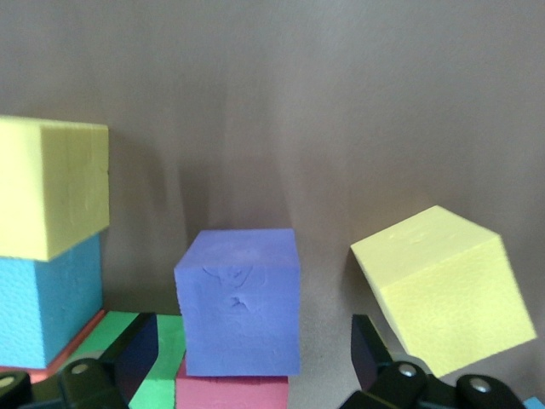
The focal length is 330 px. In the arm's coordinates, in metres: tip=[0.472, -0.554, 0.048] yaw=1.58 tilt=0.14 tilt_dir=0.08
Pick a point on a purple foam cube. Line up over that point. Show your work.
Purple foam cube: at (239, 300)
Going straight down, the gripper lands at: (254, 332)
Error right in the picture ≈ -0.005 m
Error up in the picture ≈ 0.023 m
Picture right, in the arm's axes = (cos(yaw), sin(yaw)) = (cos(1.58), sin(1.58)) = (-0.009, 1.000)
Picture up, in the arm's axes = (-sin(yaw), cos(yaw)) = (-1.000, -0.009)
Move = error right · picture right + error up · picture up = -0.005 · (-0.009, 1.000) + 0.023 · (-1.000, -0.009) = (-0.023, -0.005) m
Target = tip + move = (0.472, -0.554) + (-0.023, -0.005) = (0.449, -0.559) m
Distance to move = √((-0.023)² + (-0.005)²) = 0.024 m
Lined up before moving (within 0.02 m)? 0.024 ≥ 0.02, so no
